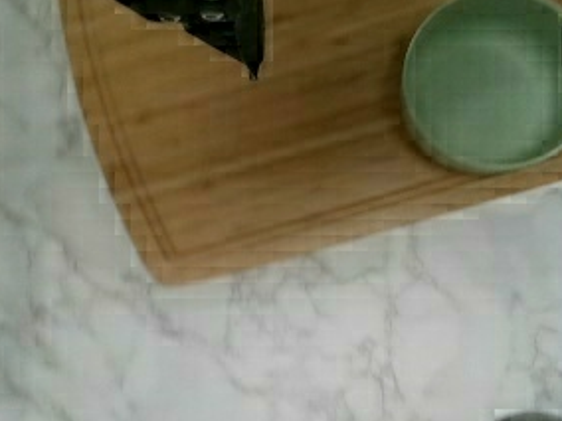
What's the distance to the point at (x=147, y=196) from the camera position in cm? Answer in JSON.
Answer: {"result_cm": 42.8}
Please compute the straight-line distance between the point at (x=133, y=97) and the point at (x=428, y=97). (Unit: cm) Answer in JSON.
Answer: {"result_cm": 20.7}
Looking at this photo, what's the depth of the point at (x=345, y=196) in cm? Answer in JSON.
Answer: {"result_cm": 42.3}
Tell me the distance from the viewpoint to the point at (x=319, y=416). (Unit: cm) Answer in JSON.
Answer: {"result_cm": 42.6}
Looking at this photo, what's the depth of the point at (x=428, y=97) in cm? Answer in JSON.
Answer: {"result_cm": 41.4}
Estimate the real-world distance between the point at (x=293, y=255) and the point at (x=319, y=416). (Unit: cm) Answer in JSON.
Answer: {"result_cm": 11.2}
